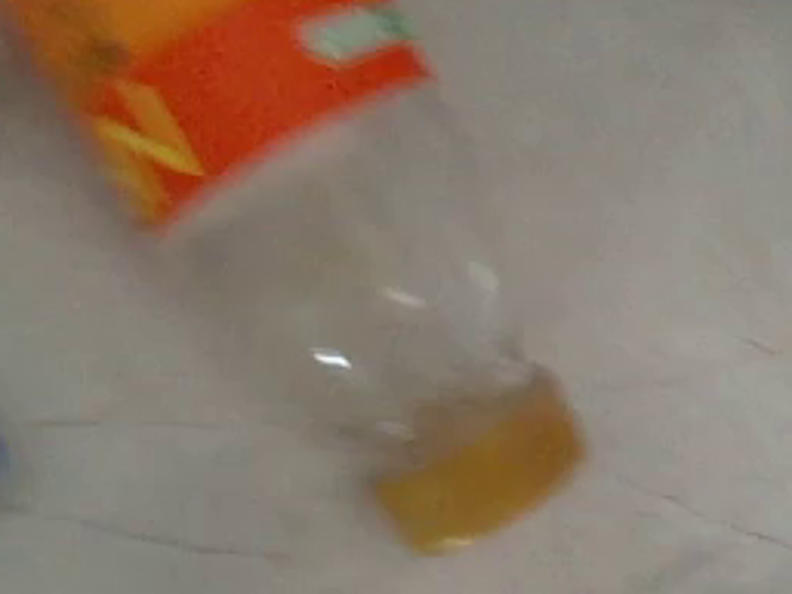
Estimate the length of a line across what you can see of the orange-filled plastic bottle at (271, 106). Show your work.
Real size ≈ 5.3 cm
Endpoints: (122, 191), (404, 32)
Size in the image = √((404 − 122)² + (191 − 32)²) = 324 px
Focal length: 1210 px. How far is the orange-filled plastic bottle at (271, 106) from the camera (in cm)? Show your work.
Depth = focal length × real size / size in the image = 1210 × 5.3 / 324 = 19.8 cm
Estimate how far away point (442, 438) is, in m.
0.212
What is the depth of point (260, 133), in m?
0.189
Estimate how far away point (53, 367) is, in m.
0.229
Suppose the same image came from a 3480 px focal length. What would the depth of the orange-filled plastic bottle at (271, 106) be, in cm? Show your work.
Depth = focal length × real size / size in the image = 3480 × 5.3 / 324 = 56.9 cm
